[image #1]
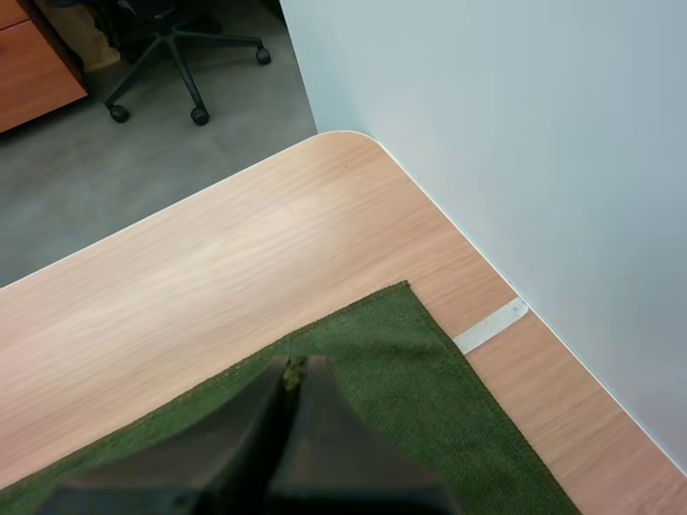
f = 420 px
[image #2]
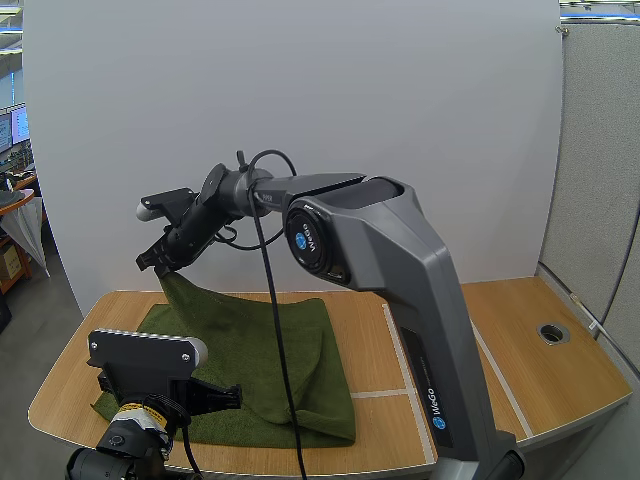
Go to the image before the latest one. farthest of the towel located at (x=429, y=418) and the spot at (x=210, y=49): the spot at (x=210, y=49)
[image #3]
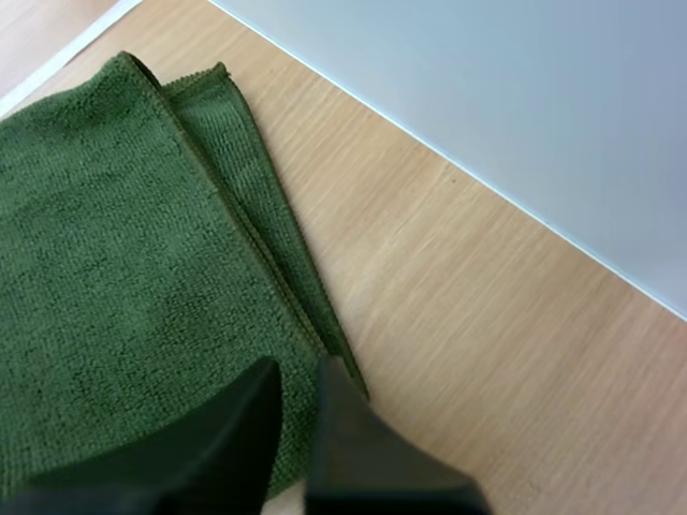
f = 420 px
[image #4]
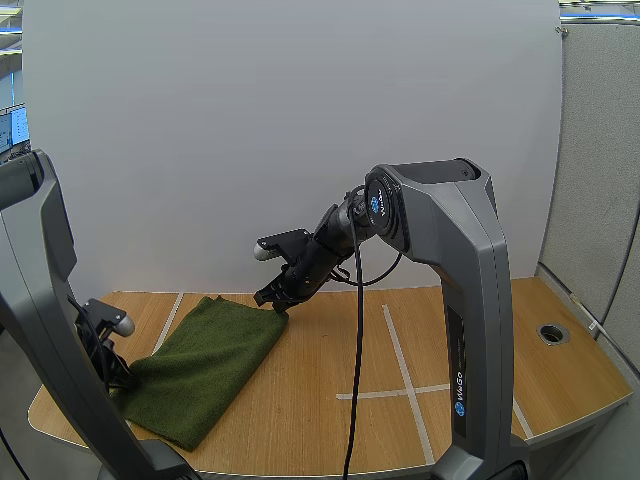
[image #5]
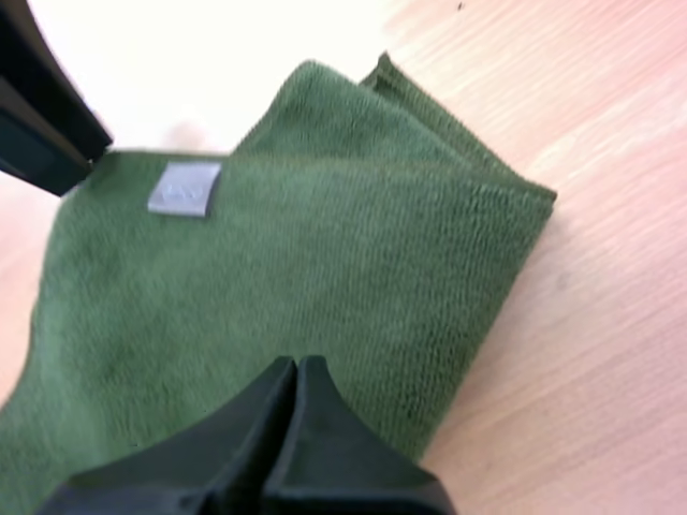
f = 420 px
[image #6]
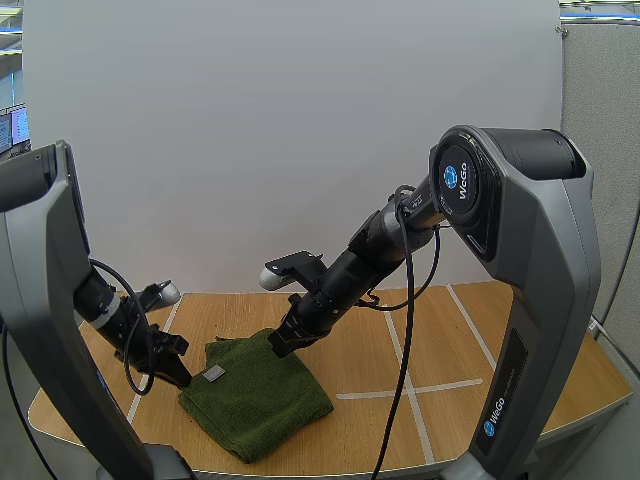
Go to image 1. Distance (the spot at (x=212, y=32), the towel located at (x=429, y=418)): 205.0 cm
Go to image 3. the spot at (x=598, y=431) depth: 13.4 cm
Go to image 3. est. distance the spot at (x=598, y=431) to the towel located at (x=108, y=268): 18.0 cm
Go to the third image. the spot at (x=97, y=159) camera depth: 17.3 cm
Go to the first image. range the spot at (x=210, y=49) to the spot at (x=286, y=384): 202.9 cm
